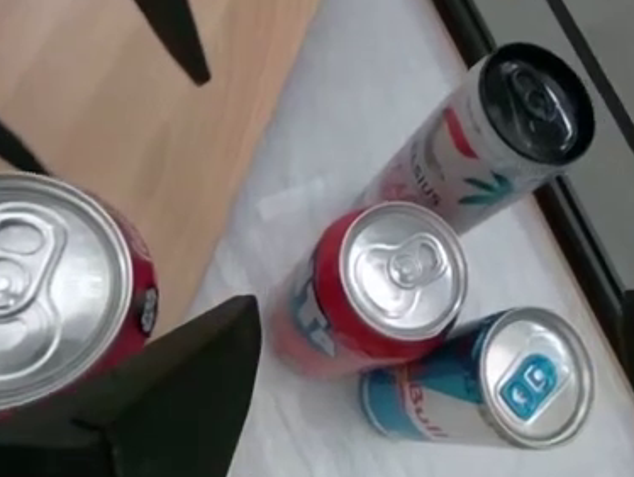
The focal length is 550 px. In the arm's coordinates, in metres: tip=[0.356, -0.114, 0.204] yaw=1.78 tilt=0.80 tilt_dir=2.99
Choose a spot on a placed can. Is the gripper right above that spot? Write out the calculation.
Placed can: at (495, 391)
Where the gripper would land: (272, 409)
Offset right in the picture ≈ 0.059 m
Offset up in the picture ≈ -0.001 m
Picture right, in the arm's axes = (cos(yaw), sin(yaw)) = (cos(1.78), sin(1.78)) = (-0.208, 0.978)
Picture up, in the arm's axes = (-sin(yaw), cos(yaw)) = (-0.978, -0.208)
Move = offset right × picture right + offset up × picture up = 0.059 × (-0.208, 0.978) + (-0.001) × (-0.978, -0.208) = (-0.011, 0.058) m
Goal = tip + move = (0.356, -0.114) + (-0.011, 0.058) = (0.345, -0.056) m
Length of the move = √((-0.011)² + 0.058²) = 0.059 m
Lined up (within 0.02 m)? 0.059 ≥ 0.02, so no
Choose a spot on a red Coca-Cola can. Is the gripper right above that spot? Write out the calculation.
Red Coca-Cola can: at (367, 304)
Where the gripper would land: (272, 409)
Offset right in the picture ≈ 0.013 m
Offset up in the picture ≈ 0.029 m
Picture right, in the arm's axes = (cos(yaw), sin(yaw)) = (cos(1.78), sin(1.78)) = (-0.208, 0.978)
Picture up, in the arm's axes = (-sin(yaw), cos(yaw)) = (-0.978, -0.208)
Move = offset right × picture right + offset up × picture up = 0.013 × (-0.208, 0.978) + 0.029 × (-0.978, -0.208) = (-0.031, 0.007) m
Goal = tip + move = (0.356, -0.114) + (-0.031, 0.007) = (0.325, -0.107) m
Length of the move = √((-0.031)² + 0.007²) = 0.032 m
Lined up (within 0.02 m)? 0.032 ≥ 0.02, so no
